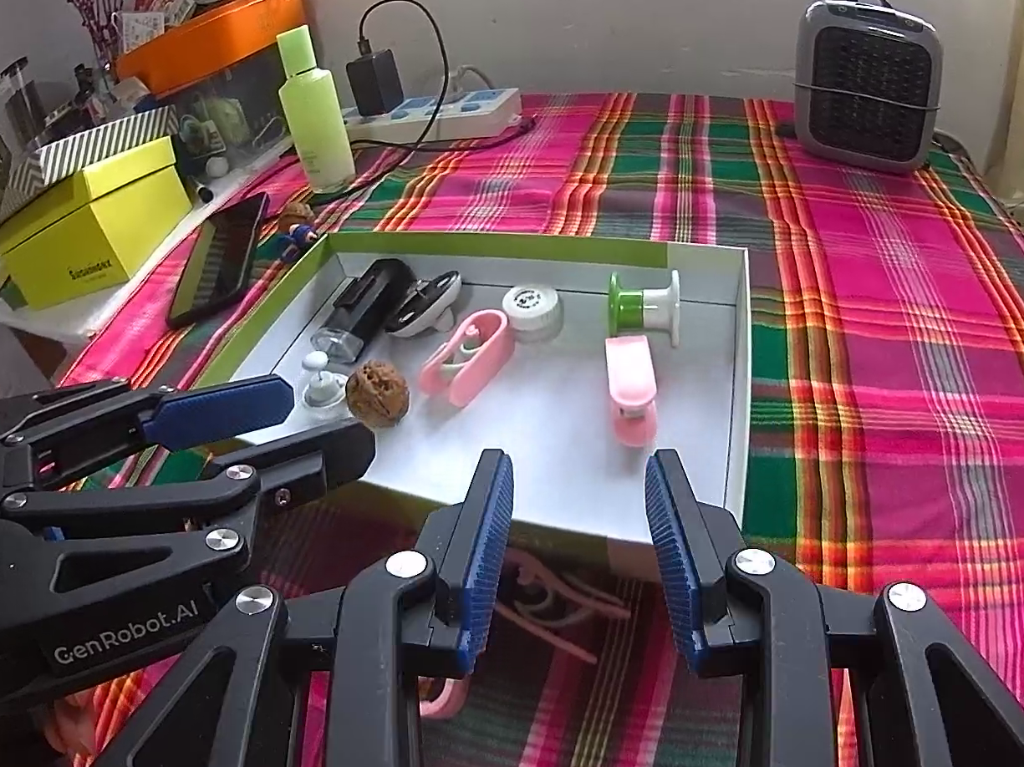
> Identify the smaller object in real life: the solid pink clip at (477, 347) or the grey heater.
the solid pink clip
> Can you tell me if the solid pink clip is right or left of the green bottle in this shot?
right
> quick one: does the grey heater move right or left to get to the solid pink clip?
left
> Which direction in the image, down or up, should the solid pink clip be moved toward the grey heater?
up
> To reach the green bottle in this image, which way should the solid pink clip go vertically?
up
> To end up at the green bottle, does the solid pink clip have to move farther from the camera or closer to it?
farther
